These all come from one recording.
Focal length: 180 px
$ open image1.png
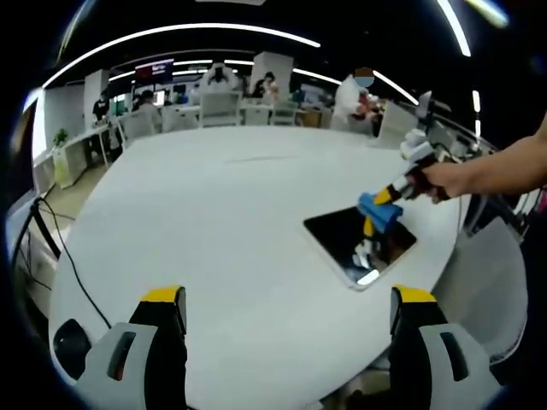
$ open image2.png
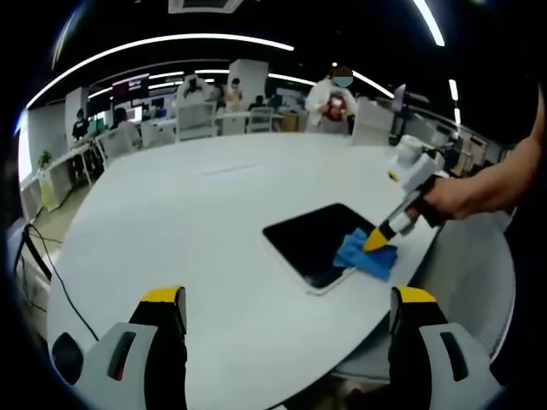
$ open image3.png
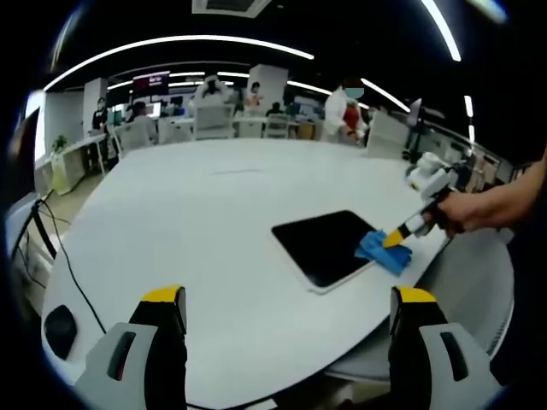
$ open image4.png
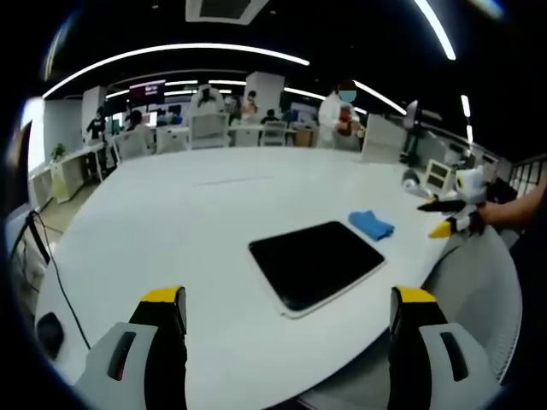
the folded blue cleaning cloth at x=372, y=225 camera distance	41 cm
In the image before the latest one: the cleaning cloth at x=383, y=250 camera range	30 cm
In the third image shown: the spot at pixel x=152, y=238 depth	28 cm
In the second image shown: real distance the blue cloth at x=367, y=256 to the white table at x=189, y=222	34 cm
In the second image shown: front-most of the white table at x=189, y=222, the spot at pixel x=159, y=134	The white table at x=189, y=222
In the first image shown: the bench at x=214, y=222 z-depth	31 cm
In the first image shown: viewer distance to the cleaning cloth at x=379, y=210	36 cm
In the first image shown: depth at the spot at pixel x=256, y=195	40 cm
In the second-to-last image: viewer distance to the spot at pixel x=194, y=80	407 cm
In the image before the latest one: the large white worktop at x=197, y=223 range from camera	34 cm
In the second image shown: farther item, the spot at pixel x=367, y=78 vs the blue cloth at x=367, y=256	The spot at pixel x=367, y=78
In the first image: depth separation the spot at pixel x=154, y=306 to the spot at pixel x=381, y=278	18 cm
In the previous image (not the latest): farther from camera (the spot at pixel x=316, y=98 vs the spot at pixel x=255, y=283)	The spot at pixel x=316, y=98
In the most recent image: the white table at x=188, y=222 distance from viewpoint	37 cm
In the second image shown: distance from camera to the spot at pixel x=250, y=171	60 cm
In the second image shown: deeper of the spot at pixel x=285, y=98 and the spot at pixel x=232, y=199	The spot at pixel x=285, y=98
